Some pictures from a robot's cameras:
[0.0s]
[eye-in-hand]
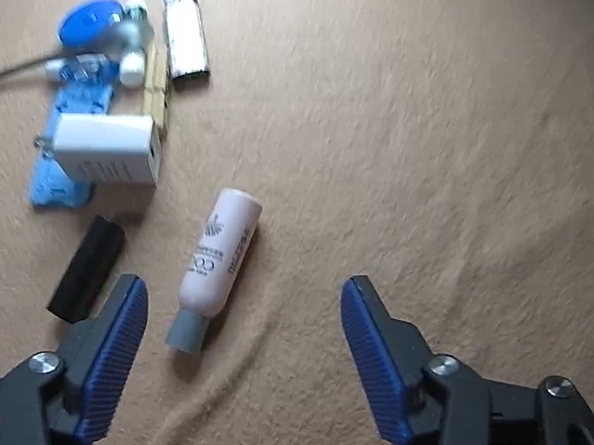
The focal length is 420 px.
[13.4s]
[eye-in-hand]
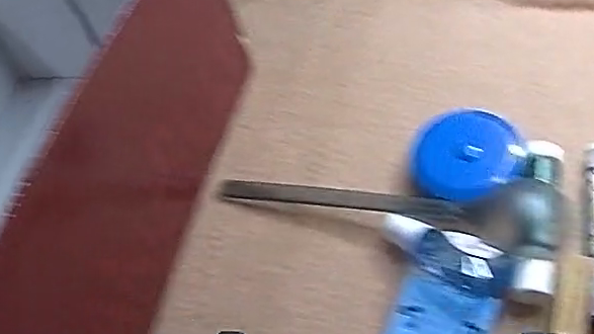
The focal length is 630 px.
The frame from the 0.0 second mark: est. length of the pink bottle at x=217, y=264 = 0.07 meters
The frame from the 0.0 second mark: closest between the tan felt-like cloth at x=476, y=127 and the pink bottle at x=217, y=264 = the pink bottle
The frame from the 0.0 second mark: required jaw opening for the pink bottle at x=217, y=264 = 0.02 meters
